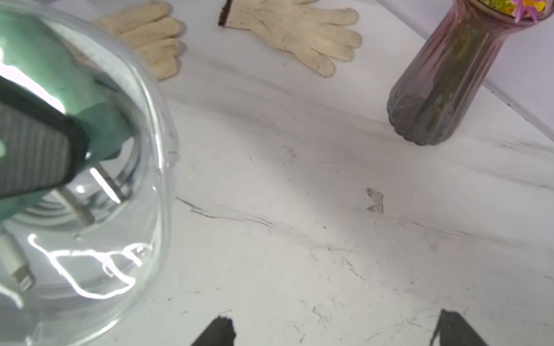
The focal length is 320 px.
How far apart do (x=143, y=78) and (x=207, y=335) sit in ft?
0.255

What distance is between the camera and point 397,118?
41.0cm

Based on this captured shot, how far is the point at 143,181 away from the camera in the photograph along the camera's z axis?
4.87 inches

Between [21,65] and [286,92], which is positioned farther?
[286,92]

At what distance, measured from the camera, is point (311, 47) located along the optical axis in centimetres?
48.3

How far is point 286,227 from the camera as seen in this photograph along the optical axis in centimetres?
38.2

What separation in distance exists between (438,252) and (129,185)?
357 mm

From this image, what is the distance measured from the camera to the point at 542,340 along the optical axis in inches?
12.76

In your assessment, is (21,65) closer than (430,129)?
Yes

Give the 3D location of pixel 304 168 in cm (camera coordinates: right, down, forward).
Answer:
(3.8, -0.7, 41.0)

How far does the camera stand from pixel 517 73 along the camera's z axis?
432 millimetres

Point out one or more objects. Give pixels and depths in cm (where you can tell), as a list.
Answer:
- white cable [15, 261]
- mint-green cube plug adapter [33, 56]: 9.9 cm

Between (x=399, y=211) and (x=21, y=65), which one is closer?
(x=21, y=65)

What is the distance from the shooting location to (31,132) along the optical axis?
95 millimetres

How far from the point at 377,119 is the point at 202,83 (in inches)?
9.90

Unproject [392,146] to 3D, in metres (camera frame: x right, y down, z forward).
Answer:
(0.162, -0.035, 0.420)

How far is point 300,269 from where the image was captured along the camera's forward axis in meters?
0.363

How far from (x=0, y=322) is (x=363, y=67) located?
45.9cm
